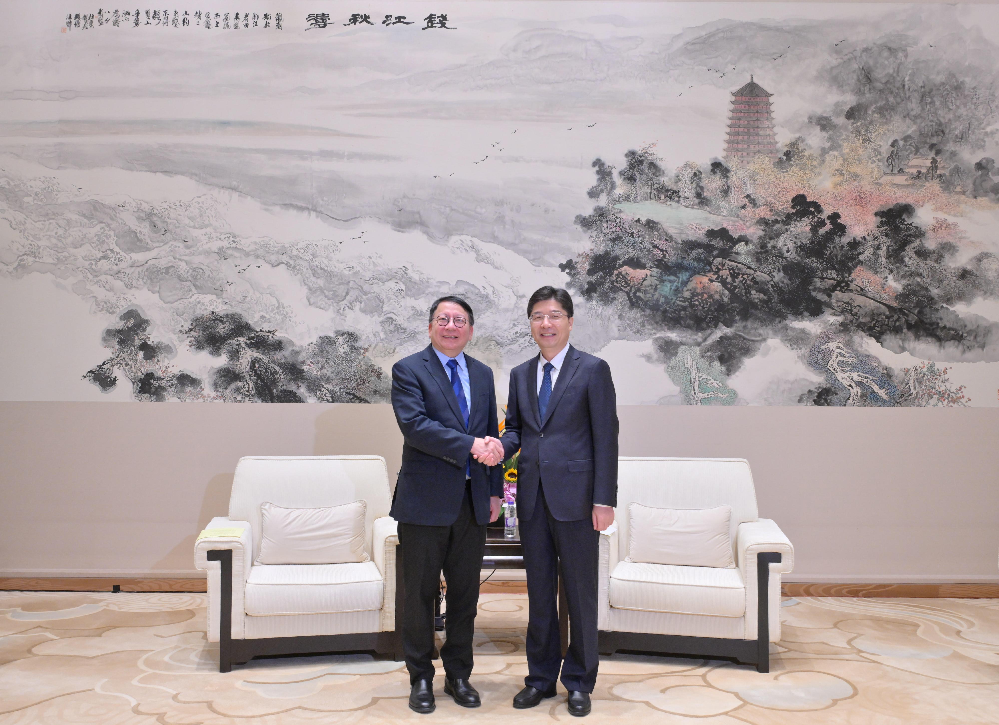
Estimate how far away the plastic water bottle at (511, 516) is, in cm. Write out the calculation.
Edge pixels: (510, 498), (511, 539)
Actual size ≈ 21.2 cm
Size in the image = √((511 - 510)² + (539 - 498)²) = 41 px
Focal length ≈ 740 px
Distance = focal length · actual size / size in the image = 740 · 21.2 / 41 = 382.6 cm
